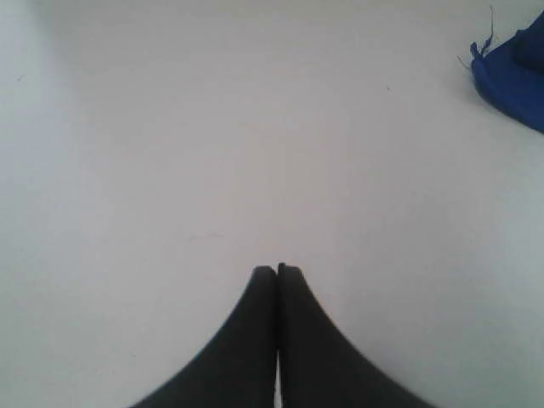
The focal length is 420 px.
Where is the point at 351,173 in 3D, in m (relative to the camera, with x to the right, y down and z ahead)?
(0.061, -0.009, 0.315)

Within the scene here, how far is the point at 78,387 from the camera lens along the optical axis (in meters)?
0.215

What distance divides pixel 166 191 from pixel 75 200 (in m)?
0.065

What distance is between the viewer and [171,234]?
0.919 ft

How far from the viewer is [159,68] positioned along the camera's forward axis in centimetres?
43.4

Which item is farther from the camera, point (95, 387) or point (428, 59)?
point (428, 59)

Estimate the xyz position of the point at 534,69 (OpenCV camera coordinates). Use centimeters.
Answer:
(24.8, -10.9, 39.8)

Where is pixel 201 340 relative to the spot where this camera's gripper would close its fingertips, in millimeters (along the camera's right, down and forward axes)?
(-39, 53, 110)

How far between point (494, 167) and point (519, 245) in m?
0.072

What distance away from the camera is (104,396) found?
211 millimetres

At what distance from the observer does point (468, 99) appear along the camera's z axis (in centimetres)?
37.8

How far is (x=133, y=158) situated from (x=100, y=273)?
0.106 metres

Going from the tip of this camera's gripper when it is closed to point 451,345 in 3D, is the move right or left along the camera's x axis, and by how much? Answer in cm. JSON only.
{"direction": "right", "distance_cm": 9.4}

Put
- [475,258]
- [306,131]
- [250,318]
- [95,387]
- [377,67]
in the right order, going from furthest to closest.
1. [377,67]
2. [306,131]
3. [475,258]
4. [95,387]
5. [250,318]

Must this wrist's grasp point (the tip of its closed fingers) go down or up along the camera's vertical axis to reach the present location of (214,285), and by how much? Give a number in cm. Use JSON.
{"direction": "down", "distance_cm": 2.8}

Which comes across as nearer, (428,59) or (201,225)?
(201,225)

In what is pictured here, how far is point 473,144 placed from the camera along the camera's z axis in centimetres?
33.6

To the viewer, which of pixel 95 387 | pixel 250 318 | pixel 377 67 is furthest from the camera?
pixel 377 67

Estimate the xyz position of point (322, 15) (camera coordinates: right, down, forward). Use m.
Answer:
(0.063, -0.205, 0.509)

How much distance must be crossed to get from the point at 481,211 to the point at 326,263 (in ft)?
0.379

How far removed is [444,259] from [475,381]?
72 mm

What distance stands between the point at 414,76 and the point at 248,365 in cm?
39.2

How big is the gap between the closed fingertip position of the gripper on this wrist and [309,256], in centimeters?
14.7

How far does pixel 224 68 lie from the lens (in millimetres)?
430

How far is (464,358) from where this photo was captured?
218mm

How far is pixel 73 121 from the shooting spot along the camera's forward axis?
14.66 inches

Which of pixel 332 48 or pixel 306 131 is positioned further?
pixel 332 48
